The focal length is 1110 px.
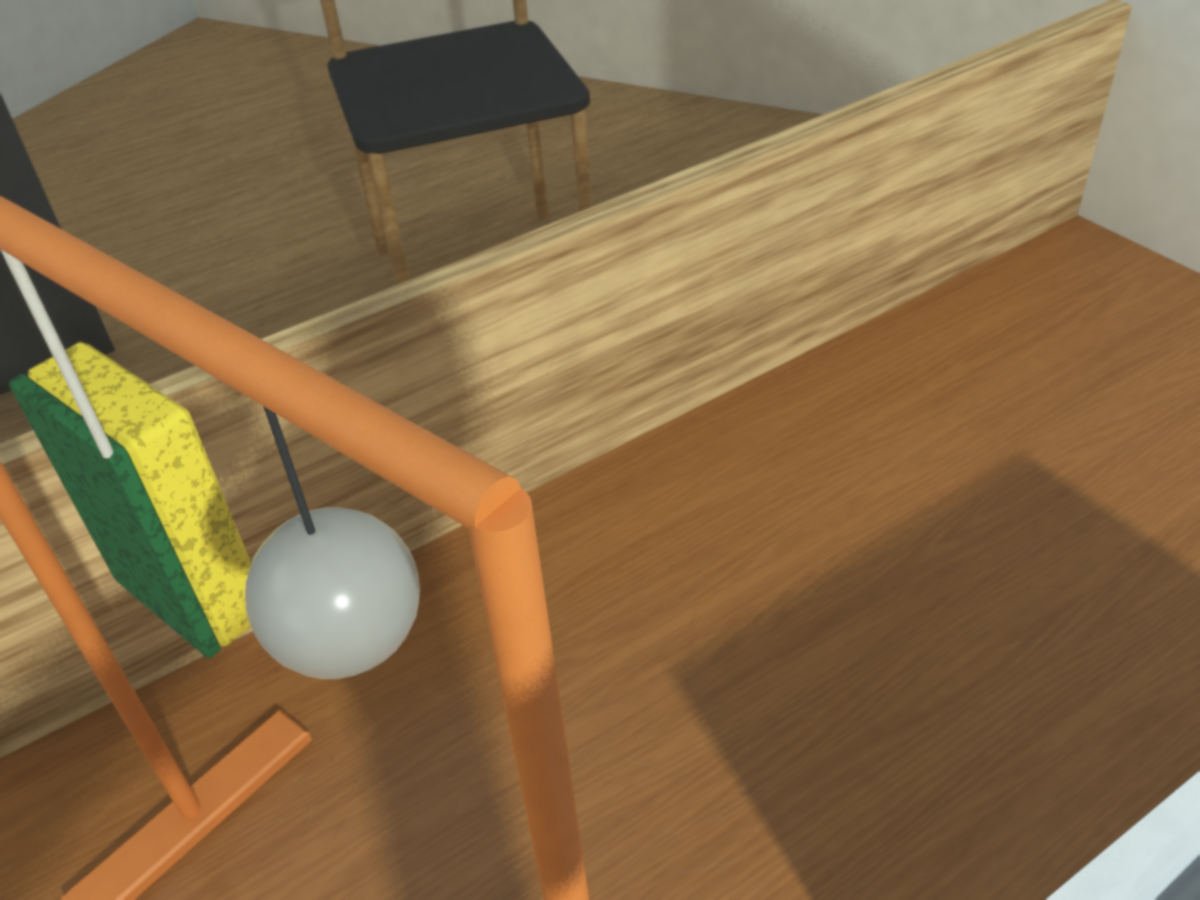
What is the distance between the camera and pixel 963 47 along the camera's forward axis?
2.637m

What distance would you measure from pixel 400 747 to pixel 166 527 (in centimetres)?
37.9

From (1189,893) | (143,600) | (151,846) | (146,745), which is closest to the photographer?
(143,600)

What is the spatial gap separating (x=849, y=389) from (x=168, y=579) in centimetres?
67.8

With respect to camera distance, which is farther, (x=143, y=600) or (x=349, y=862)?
(x=349, y=862)

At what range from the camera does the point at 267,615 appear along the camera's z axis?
262mm

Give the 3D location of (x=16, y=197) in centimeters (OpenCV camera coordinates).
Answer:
(-107.2, -46.4, 203.5)

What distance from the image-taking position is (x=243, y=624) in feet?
1.358

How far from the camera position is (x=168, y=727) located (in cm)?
73.3

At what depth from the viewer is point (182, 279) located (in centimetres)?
250.0

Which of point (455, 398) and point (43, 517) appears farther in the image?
point (455, 398)

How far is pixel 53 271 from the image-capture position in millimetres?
263

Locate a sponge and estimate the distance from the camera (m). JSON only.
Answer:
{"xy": [144, 495], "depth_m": 0.356}

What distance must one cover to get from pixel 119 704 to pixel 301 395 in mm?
447

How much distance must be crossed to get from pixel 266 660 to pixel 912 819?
0.438 meters

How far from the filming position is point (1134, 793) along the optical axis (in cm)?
65.6

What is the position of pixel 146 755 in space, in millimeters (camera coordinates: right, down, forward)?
(-255, 172, 623)

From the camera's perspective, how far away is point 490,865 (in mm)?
648
